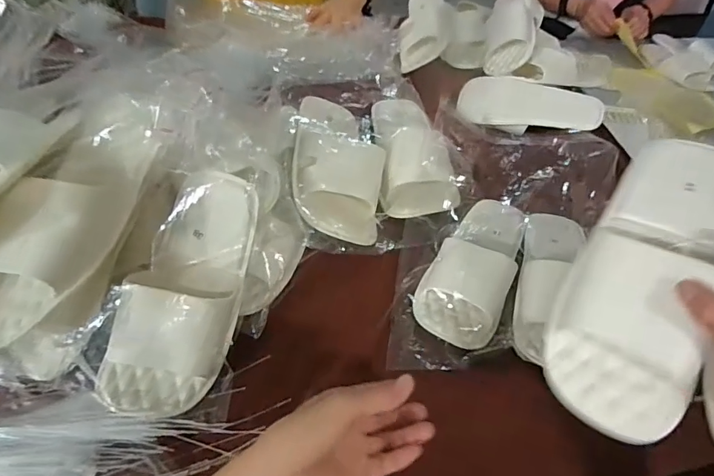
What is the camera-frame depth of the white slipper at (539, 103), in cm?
77.0
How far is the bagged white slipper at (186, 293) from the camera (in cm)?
43.9
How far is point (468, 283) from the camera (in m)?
0.516
